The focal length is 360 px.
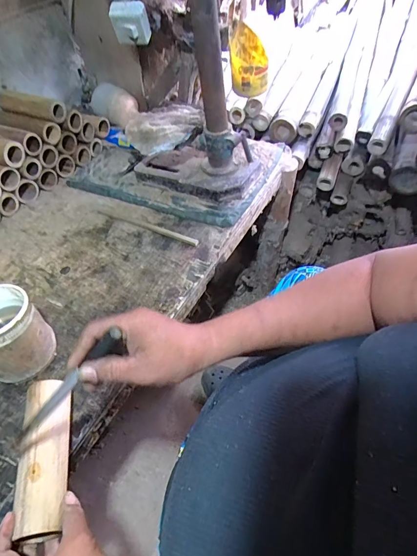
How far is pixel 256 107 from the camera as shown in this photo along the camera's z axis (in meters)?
0.993

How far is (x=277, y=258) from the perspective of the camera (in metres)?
1.126

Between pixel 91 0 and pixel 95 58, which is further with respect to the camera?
pixel 95 58

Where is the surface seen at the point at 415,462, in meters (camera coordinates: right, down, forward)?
(0.124, 0.111, 0.213)

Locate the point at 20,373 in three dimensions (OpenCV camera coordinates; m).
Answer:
(-0.282, 0.143, 0.533)

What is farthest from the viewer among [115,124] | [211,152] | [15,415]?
[115,124]

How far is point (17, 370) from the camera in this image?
20.72 inches

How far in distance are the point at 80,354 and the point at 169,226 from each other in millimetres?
463

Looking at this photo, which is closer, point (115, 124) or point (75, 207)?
point (75, 207)

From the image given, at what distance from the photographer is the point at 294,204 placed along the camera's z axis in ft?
3.750

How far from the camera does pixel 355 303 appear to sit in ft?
1.267

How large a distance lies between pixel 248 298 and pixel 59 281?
736 mm

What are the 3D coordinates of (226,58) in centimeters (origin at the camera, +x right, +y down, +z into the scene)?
(4.3, -52.8, 85.6)

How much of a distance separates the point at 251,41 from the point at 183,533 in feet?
3.176

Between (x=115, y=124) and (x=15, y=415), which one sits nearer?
(x=15, y=415)

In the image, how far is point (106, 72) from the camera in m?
1.039

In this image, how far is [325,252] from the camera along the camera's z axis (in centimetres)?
133.2

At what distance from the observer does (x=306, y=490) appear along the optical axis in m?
0.248

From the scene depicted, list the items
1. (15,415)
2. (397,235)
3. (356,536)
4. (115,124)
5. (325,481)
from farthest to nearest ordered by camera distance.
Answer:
(397,235) > (115,124) > (15,415) > (325,481) > (356,536)

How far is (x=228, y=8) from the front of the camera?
65.25 inches

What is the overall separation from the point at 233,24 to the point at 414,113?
1.553 ft

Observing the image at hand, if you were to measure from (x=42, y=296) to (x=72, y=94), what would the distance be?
2.358 feet

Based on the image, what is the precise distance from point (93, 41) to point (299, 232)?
0.827m
